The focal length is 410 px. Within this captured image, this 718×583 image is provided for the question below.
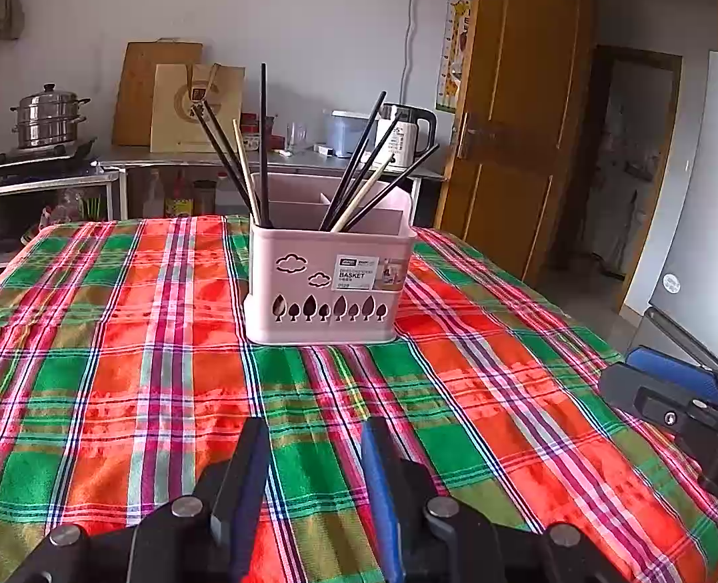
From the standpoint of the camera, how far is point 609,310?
270.2 cm

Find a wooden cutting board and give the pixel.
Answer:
[147,87]

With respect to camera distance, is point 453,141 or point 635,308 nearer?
point 453,141

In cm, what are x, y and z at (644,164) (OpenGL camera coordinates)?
(280.9, 127.9, -315.7)

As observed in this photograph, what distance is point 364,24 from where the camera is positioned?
153.6cm

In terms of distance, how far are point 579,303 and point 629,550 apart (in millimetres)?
2876

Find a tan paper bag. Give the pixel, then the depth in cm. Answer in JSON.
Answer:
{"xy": [182, 107], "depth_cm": 120.5}

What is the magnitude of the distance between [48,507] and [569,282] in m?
3.492

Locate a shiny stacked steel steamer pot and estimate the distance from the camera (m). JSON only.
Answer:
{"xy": [49, 118], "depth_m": 0.989}

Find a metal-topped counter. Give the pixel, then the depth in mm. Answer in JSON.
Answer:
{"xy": [71, 177], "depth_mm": 972}

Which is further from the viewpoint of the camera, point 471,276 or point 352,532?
point 471,276

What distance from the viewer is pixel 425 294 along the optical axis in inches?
20.56

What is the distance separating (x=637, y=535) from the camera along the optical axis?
0.701 ft

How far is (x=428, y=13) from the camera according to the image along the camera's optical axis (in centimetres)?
159.6

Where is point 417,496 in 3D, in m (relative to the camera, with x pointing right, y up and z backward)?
(0.014, -0.044, -0.081)

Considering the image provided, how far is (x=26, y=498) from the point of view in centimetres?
16.3

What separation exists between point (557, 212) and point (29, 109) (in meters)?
2.338

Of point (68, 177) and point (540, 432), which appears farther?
point (68, 177)

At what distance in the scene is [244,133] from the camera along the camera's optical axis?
1.444 m

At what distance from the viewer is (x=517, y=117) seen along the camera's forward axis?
1528 millimetres

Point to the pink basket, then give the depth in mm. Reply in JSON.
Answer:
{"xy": [331, 284], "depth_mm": 366}

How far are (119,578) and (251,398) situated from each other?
0.251m

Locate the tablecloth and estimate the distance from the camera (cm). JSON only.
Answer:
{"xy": [124, 390], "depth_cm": 27.2}
